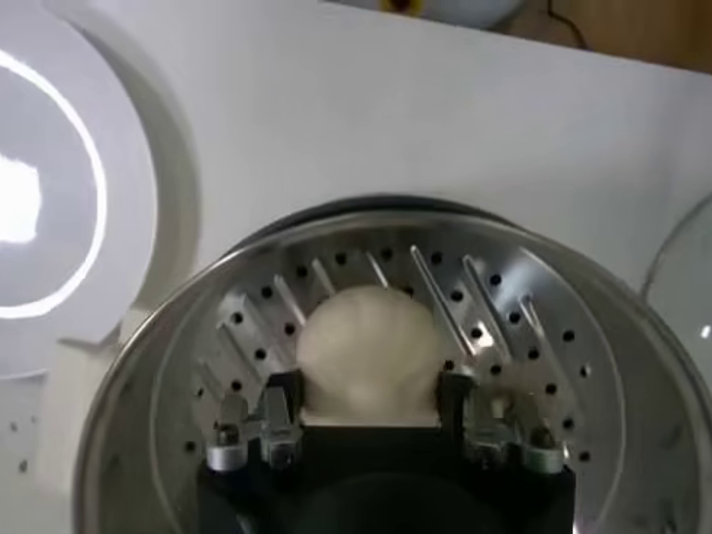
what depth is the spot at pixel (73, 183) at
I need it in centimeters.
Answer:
38.6
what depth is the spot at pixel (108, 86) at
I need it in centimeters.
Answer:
35.7
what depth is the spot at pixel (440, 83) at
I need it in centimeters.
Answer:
38.3
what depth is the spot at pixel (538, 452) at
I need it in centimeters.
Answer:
14.8
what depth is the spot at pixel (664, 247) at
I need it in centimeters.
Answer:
41.1
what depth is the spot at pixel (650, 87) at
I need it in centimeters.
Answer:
38.9
